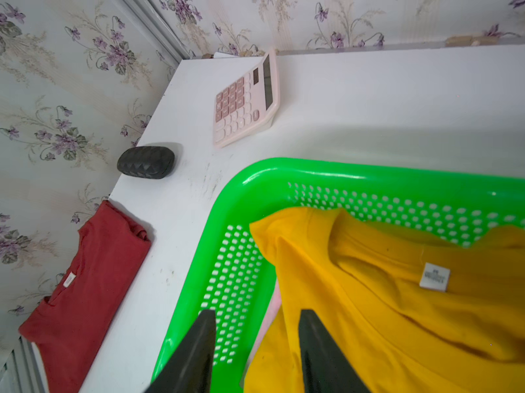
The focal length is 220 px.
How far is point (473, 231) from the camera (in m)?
0.152
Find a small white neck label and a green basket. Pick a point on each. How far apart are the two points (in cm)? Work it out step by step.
Small white neck label: at (435, 276), depth ~ 15.0 cm
Green basket: at (452, 205), depth ~ 14.6 cm
Gap in the image plane ~ 4.6 cm
Depth gap = 15.0 - 14.6 = 0.4 cm
Straight-line distance = sqrt(gap in the image plane**2 + depth gap**2) = sqrt(4.6**2 + 0.4**2) = 4.6 cm
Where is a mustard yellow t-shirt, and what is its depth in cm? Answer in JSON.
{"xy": [477, 337], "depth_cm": 13.3}
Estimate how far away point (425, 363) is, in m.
0.144
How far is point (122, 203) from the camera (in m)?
0.476
